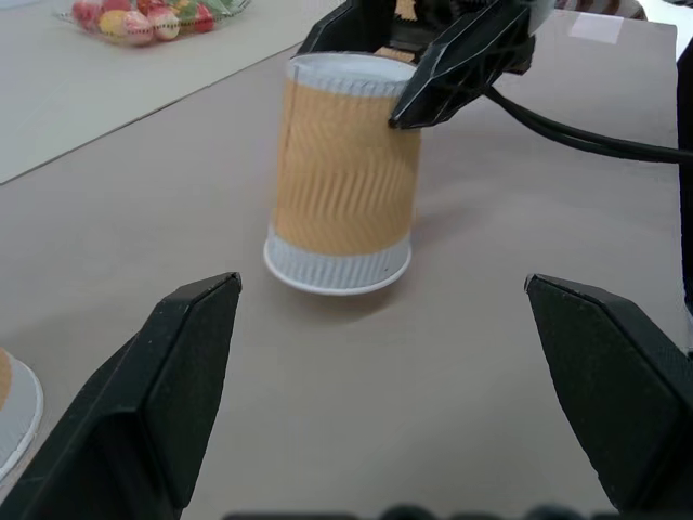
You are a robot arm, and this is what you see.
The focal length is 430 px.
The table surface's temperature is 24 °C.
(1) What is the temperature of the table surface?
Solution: 24 °C
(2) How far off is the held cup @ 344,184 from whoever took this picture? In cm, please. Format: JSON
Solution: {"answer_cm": 16.5}
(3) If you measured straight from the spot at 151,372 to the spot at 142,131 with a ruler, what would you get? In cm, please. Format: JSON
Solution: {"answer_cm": 32.2}
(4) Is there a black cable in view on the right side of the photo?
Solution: Yes, a black cable runs in from the right side.
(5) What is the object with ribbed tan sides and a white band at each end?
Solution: It is a disposable cup, held upside down.
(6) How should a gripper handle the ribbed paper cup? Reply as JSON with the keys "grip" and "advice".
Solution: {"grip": "gentle", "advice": "Hold it by its sides and squeeze lightly so the paper does not crush."}
